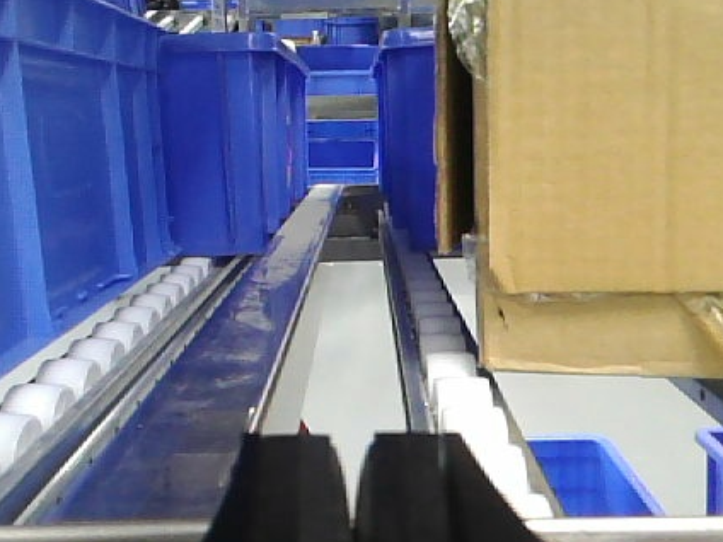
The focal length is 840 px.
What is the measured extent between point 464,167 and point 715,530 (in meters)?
0.205

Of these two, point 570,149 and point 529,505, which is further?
point 570,149

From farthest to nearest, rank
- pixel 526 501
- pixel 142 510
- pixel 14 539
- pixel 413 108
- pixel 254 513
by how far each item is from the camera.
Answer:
pixel 413 108
pixel 526 501
pixel 142 510
pixel 14 539
pixel 254 513

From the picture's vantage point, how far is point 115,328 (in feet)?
1.393

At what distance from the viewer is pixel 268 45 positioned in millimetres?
648

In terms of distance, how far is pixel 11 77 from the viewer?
0.344m

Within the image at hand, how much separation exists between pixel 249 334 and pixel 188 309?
0.112 metres

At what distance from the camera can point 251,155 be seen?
0.646 metres

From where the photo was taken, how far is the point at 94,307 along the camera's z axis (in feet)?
1.418

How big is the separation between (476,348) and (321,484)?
301mm

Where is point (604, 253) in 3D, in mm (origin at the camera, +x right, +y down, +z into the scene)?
(93, -7, 321)

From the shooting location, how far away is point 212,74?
2.039ft

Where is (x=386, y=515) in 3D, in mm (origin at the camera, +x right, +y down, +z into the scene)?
(3, 27, 91)

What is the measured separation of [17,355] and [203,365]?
3.24 inches

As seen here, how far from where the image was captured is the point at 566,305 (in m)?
0.334

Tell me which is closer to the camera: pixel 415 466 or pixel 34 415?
pixel 415 466

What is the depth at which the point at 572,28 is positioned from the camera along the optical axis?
1.016ft

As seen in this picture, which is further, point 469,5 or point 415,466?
point 469,5

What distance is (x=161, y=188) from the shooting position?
0.616 m

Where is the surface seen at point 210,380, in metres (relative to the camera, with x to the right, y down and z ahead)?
(-0.065, 0.047, 0.360)

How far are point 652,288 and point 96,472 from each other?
0.211m

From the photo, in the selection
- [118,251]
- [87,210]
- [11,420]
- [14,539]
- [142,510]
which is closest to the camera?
[14,539]

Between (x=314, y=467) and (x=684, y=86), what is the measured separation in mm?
257
